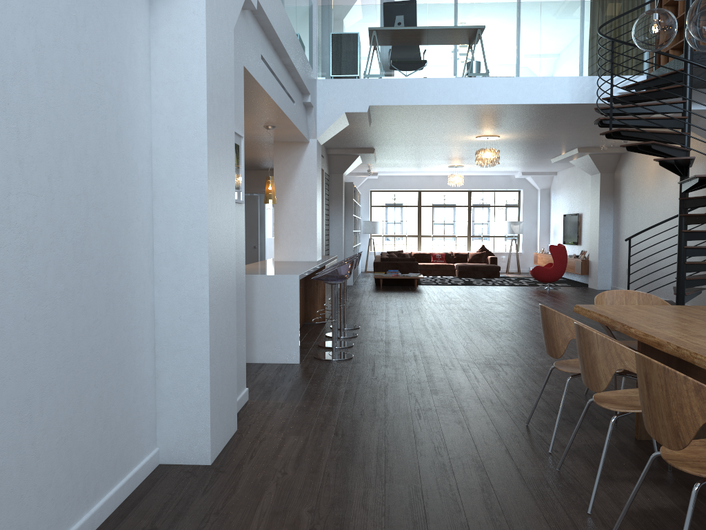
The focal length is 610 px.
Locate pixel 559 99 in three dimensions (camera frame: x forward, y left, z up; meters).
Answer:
(8.20, -2.77, 2.21)

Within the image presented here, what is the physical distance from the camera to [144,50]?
3167 mm

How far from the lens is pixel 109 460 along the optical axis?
2.79 m

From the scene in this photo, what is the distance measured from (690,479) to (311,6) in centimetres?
712

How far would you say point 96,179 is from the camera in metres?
2.65

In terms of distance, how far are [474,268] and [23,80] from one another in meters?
15.2

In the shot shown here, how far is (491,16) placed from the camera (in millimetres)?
8232

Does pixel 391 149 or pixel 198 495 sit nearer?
pixel 198 495

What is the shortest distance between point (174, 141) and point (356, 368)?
10.2 feet

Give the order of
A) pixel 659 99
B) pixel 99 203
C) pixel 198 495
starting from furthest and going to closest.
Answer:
1. pixel 659 99
2. pixel 198 495
3. pixel 99 203

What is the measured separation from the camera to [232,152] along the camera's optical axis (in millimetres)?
3803

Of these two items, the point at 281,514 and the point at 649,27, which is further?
the point at 649,27

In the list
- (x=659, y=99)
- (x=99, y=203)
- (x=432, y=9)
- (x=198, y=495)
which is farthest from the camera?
(x=432, y=9)

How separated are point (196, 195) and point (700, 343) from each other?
264cm

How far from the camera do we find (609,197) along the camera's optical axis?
13.3 metres

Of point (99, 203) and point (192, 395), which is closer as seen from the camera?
point (99, 203)

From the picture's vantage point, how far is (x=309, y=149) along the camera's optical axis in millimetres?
8416

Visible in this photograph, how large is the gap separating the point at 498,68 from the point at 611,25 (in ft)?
5.20

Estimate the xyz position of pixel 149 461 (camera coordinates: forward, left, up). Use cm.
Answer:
(324, 107, -104)

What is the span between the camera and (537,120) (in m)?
9.45

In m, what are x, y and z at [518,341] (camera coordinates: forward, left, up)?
(7.11, -1.92, -0.89)

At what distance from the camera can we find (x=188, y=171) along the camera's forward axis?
3.27 m

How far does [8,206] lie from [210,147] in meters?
1.41
